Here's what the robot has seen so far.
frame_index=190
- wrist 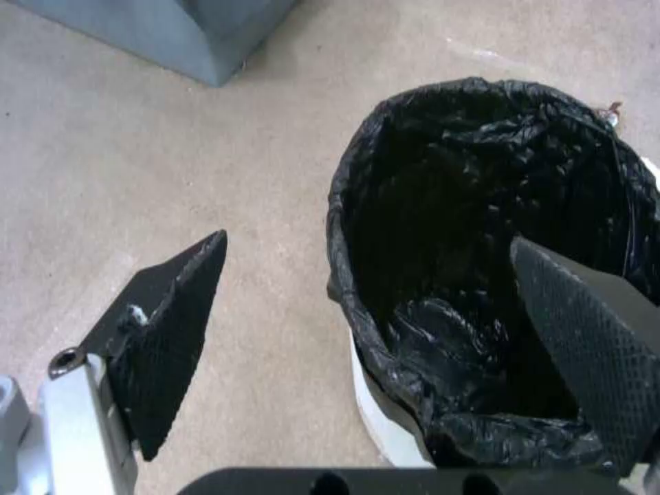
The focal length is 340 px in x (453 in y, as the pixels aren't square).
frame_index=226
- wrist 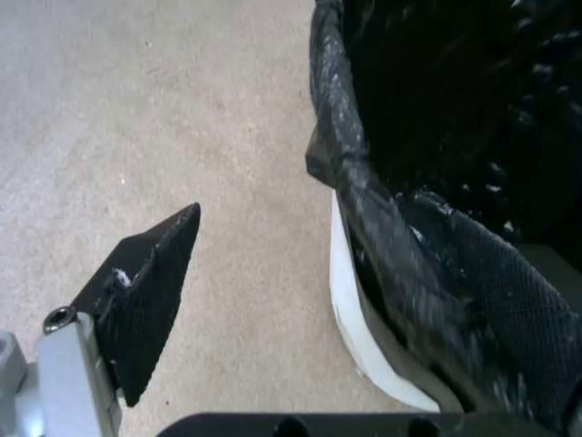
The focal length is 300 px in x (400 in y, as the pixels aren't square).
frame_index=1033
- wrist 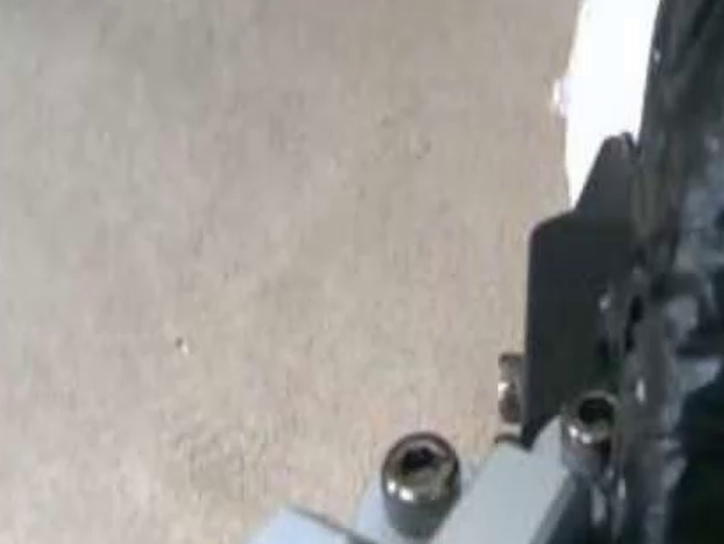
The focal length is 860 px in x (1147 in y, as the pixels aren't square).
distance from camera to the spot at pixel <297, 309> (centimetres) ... 53
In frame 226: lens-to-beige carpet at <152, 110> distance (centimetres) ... 43
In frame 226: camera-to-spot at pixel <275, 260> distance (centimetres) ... 34
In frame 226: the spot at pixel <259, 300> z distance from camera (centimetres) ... 33
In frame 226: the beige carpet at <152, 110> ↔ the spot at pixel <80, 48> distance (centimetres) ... 17
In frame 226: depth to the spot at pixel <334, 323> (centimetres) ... 32
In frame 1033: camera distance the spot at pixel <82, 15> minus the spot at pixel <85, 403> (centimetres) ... 13
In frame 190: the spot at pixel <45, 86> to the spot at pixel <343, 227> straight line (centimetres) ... 85
